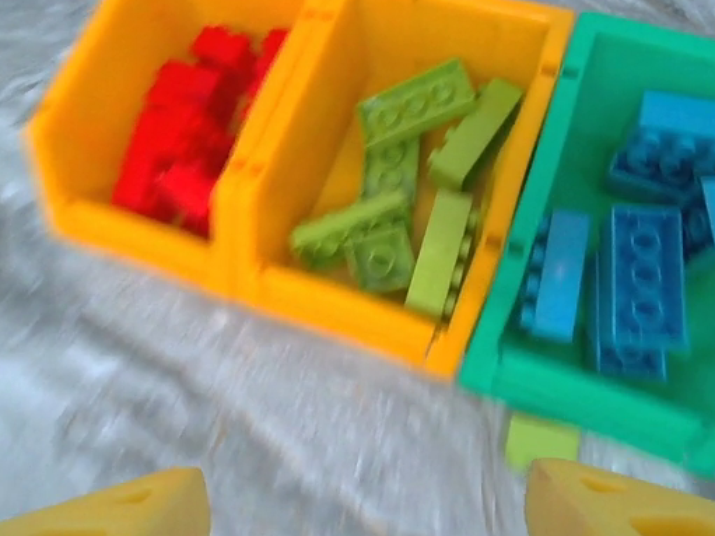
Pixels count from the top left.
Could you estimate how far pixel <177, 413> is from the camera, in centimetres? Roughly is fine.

Roughly 31 cm

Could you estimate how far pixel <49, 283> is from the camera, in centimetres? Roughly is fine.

Roughly 34 cm

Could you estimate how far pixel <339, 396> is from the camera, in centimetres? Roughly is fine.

Roughly 30 cm

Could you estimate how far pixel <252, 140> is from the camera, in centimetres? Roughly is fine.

Roughly 26 cm

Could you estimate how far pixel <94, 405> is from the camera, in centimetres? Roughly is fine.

Roughly 31 cm

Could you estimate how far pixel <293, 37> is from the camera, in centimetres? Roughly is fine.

Roughly 27 cm

